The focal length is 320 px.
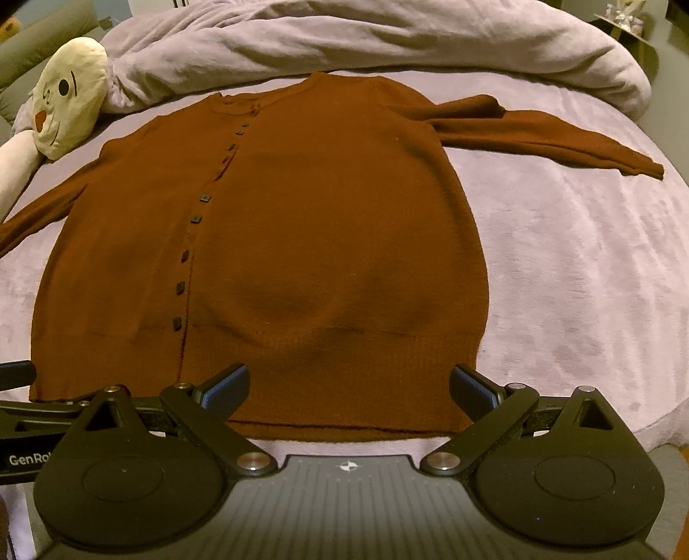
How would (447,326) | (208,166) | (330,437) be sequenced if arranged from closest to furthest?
(330,437)
(447,326)
(208,166)

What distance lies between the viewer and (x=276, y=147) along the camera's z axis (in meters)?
0.33

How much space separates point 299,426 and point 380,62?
0.56 meters

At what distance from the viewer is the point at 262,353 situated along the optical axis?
8.14 inches

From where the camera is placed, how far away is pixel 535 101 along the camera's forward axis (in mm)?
401

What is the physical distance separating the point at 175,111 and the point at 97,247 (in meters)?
0.31

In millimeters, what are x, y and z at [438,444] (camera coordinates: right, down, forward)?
(59, 101, 188)

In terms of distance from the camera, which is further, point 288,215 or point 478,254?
point 288,215

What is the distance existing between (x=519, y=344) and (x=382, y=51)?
1.671ft

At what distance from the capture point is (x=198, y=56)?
1.478 ft

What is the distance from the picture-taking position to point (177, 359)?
21.0 cm

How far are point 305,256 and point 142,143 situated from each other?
385mm

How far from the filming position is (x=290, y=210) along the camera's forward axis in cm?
26.8

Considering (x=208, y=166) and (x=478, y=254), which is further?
(x=208, y=166)

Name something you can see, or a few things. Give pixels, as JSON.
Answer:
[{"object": "cream plush toy", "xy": [69, 99]}]

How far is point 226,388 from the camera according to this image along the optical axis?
105 millimetres

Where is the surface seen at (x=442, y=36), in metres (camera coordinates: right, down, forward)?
(0.162, -0.433, 0.405)

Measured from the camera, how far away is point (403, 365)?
20.4cm
